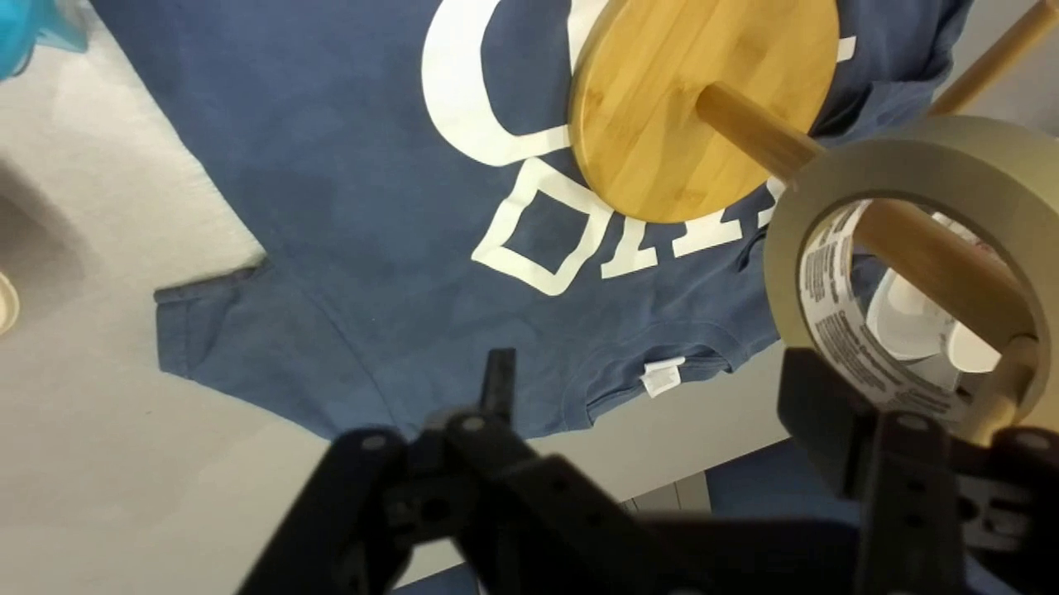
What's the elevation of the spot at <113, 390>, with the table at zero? 0.0 centimeters.
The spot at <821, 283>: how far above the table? 15.0 centimeters.
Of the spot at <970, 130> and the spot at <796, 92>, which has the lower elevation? The spot at <796, 92>.
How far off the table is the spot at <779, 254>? 13.7 centimeters.
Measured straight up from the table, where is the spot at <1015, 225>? 20.3 centimeters.
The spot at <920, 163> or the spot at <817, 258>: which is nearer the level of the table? The spot at <817, 258>.
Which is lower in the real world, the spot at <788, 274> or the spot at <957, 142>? The spot at <788, 274>.
